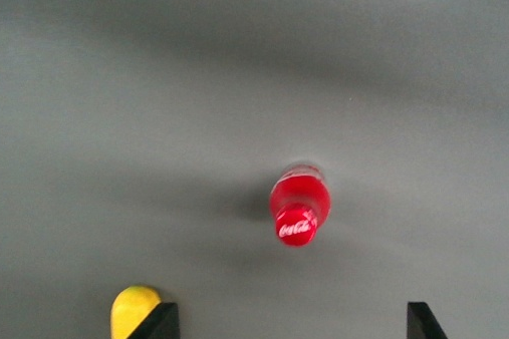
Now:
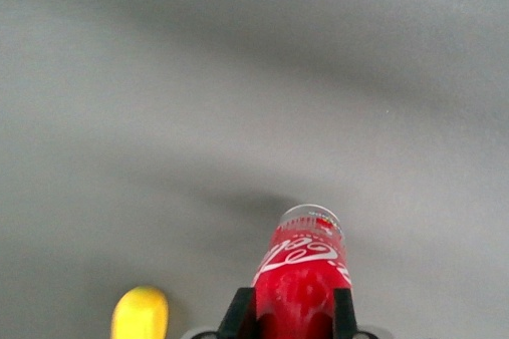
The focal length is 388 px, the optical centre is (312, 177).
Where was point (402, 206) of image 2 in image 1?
[373, 186]
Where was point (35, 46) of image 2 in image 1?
[14, 67]
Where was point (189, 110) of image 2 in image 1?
[165, 114]
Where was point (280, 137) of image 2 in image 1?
[253, 132]
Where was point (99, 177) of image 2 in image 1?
[86, 184]
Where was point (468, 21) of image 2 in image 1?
[416, 9]
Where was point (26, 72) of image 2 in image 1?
[8, 92]
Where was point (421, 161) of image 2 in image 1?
[386, 143]
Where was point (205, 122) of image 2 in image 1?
[181, 124]
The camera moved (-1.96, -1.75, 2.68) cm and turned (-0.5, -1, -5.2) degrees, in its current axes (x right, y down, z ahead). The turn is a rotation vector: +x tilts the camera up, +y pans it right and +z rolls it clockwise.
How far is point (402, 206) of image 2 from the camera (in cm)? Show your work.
Match in image 1: (373, 186)
Lens distortion: small
Without the rotation = (373, 186) rotated by (0.5, 1, 5.2) degrees = (379, 188)
Disparity in x = 379 − 402 = -23 px
Pixels from centre = 379 − 312 = 67 px
Depth = (focal length × move right − pixels from centre × move ahead) / disparity = (388 × (-1.96) − 67 × 2.68) / (-23) = (-760.48 − 179.56) / (-23) = -940.04 / (-23) = 40.9 cm
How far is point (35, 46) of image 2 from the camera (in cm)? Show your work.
Match in image 1: (14, 67)
Lens distortion: small
Without the rotation = (14, 67) rotated by (0.5, 1, 5.2) degrees = (35, 39)
Disparity in y = 39 − 46 = -7 px, too small to triangulate
Depth ≈ 38.7 cm
